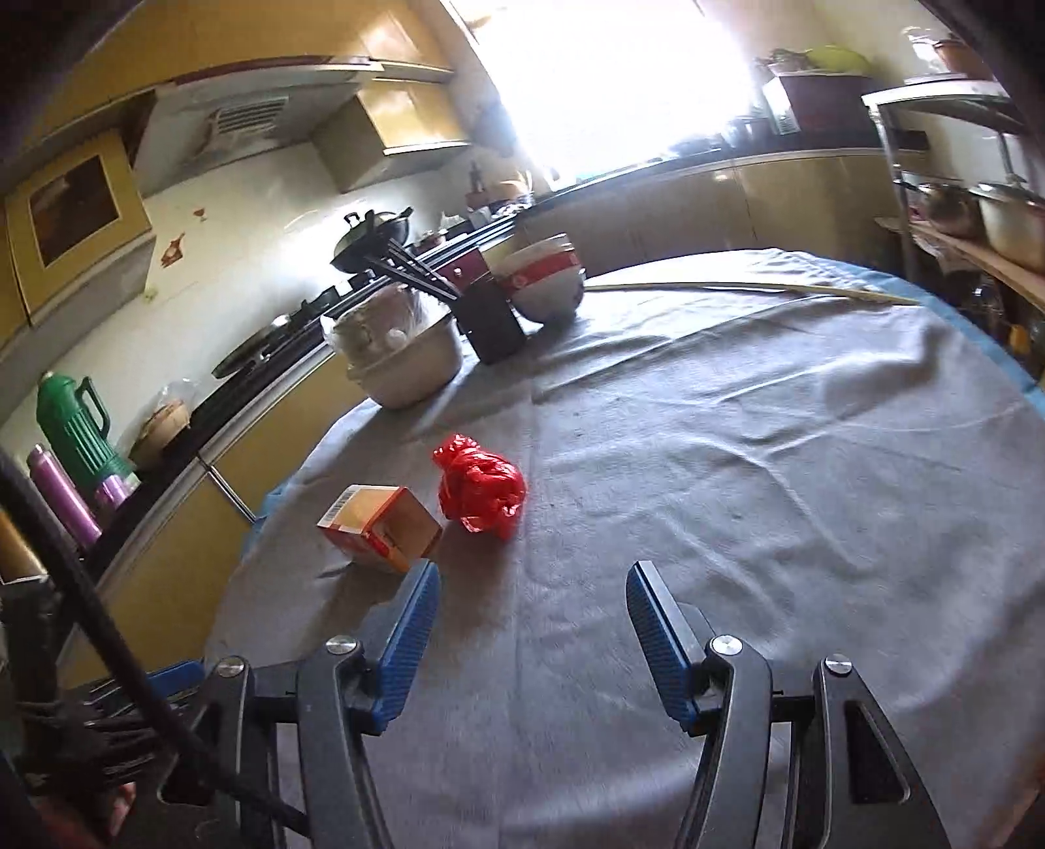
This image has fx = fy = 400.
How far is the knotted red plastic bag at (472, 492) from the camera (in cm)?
25.8
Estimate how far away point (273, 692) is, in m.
0.062
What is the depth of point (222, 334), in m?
0.942
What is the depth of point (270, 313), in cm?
108.9
